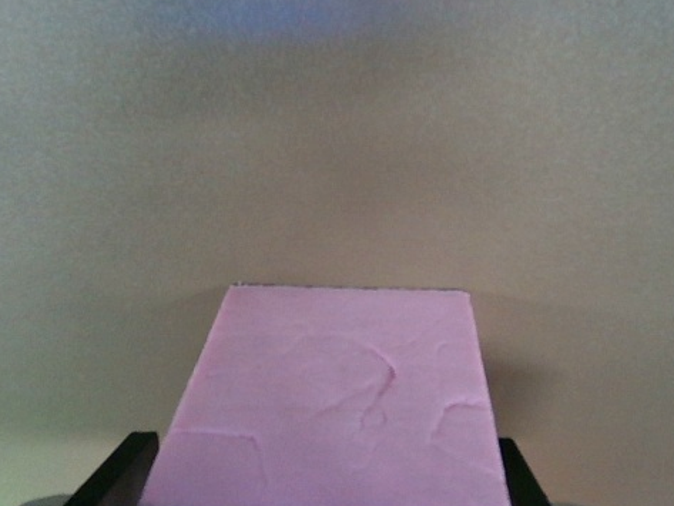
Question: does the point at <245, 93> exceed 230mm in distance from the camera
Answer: No

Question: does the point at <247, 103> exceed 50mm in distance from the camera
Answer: Yes

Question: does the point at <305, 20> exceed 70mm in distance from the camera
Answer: Yes

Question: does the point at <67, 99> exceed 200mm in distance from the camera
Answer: No

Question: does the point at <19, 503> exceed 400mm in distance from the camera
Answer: No

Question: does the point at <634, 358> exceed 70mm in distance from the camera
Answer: Yes

